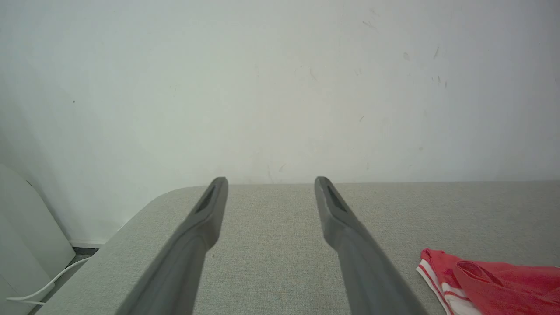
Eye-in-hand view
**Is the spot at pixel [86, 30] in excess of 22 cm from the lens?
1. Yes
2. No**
1

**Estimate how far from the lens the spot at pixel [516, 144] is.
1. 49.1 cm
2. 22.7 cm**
1

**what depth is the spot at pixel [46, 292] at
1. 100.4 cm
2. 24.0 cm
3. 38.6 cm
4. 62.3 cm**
4

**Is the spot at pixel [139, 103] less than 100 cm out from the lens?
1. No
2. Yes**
2

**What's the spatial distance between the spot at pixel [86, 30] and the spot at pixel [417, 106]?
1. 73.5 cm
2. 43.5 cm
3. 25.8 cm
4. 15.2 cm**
1

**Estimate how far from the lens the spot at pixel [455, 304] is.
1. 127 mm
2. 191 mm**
2

